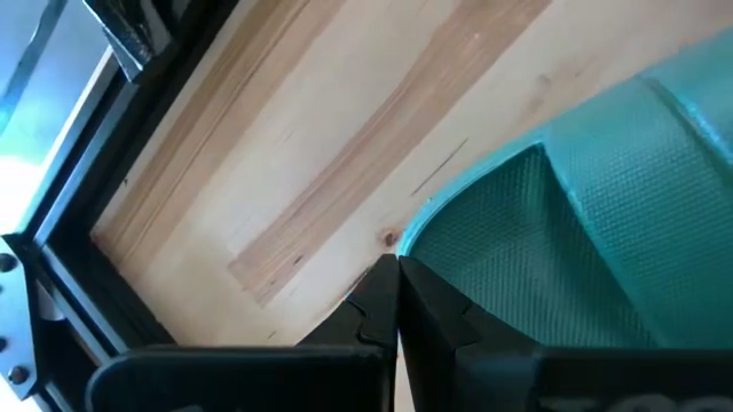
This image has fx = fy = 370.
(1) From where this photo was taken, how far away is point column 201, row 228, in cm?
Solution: about 16.7 centimetres
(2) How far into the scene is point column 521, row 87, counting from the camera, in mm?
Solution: about 122 millimetres
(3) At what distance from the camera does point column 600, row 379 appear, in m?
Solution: about 0.035 metres
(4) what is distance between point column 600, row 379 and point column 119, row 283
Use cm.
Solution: about 20.6 centimetres
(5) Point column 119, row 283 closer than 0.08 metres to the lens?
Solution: no
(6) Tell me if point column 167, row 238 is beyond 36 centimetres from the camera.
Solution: no
